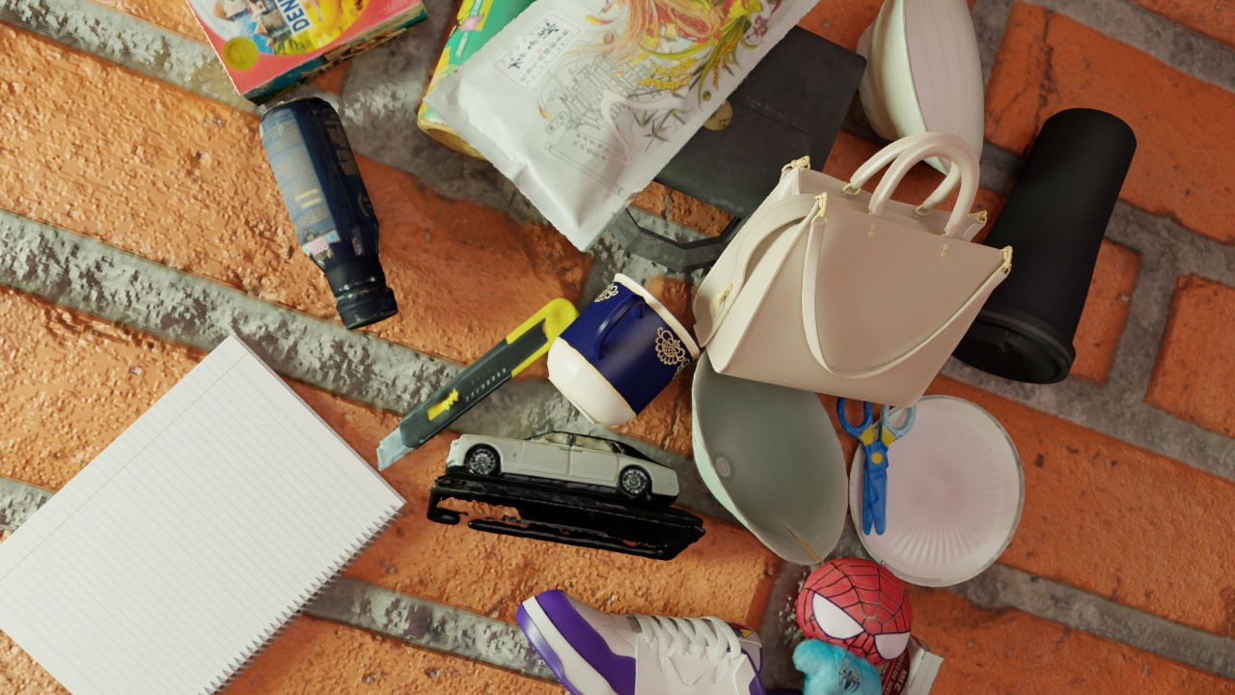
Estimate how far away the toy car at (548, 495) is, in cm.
64.6
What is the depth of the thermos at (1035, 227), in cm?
70.7
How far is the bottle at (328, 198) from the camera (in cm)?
62.4
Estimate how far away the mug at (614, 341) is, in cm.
63.3
